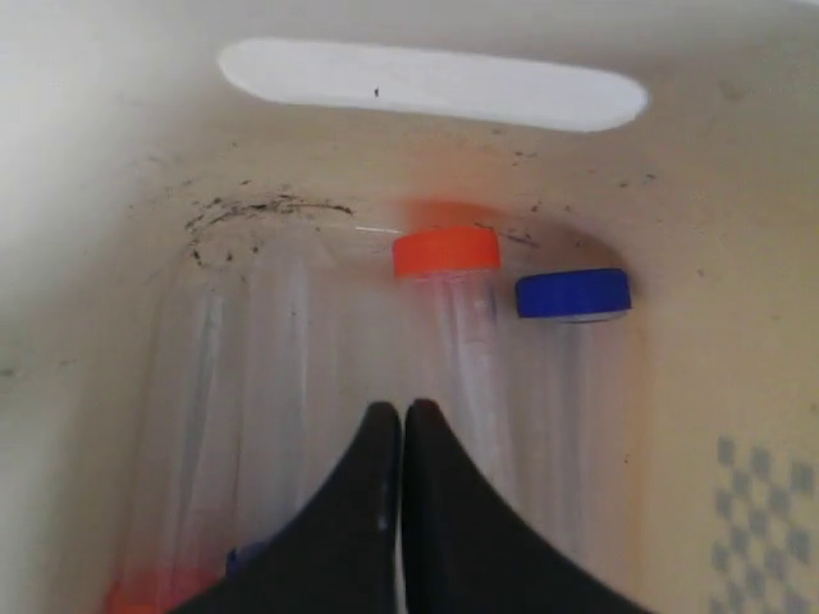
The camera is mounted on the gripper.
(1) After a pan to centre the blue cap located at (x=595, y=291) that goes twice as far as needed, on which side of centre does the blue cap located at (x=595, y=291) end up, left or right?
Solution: left
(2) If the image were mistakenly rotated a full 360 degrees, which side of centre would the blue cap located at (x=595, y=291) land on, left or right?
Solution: right
